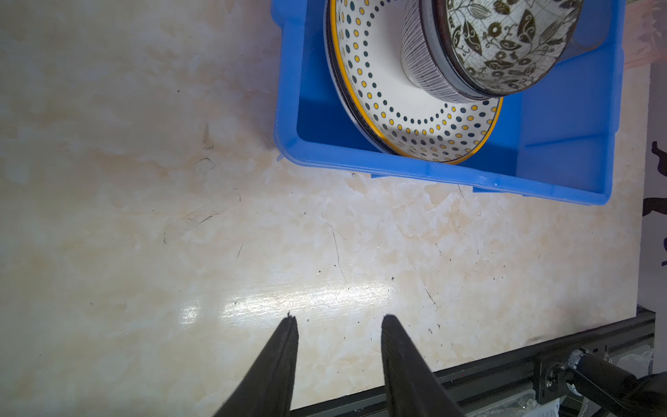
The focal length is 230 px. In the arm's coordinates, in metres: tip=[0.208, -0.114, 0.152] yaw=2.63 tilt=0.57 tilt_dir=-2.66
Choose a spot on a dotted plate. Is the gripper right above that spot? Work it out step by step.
Dotted plate: at (429, 129)
Spot straight below the gripper: (284, 255)
Gap right in the image ≈ 0.144 m
Gap up in the image ≈ 0.120 m
Image right, in the arm's axes = (cos(yaw), sin(yaw)) = (cos(2.63), sin(2.63)) = (-0.872, 0.490)
Image up, in the arm's axes = (-sin(yaw), cos(yaw)) = (-0.490, -0.872)
Move = gap right × image right + gap up × image up = 0.144 × (-0.872, 0.490) + 0.120 × (-0.490, -0.872) = (-0.184, -0.034) m
Goal = tip + move = (0.208, -0.114) + (-0.184, -0.034) = (0.024, -0.148) m
Distance to move = √((-0.184)² + (-0.034)²) = 0.187 m
Lined up (within 0.02 m)? 0.187 ≥ 0.02, so no
